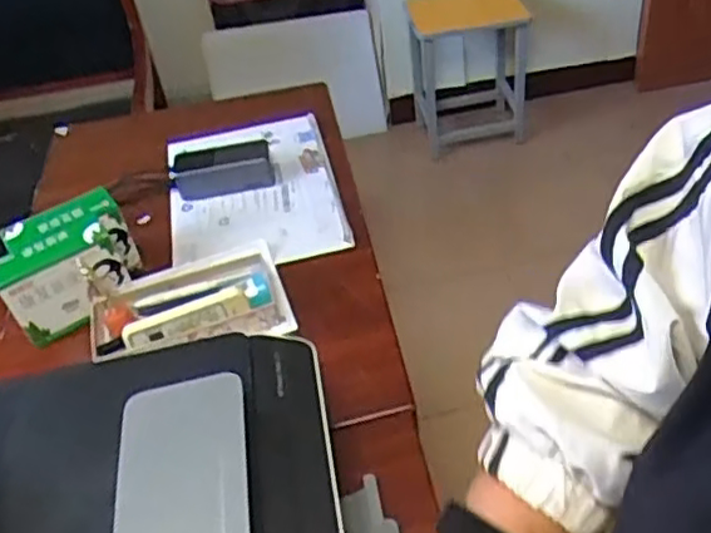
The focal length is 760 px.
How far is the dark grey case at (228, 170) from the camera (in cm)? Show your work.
Endpoints: (171, 179), (272, 162)
Actual size ≈ 14.6 cm
Size in pixels = √((272 − 171)² + (179 − 162)²) = 102 px
Depth = focal length × actual size ÷ size in pixels = 760 × 14.6 ÷ 102 = 108.8 cm
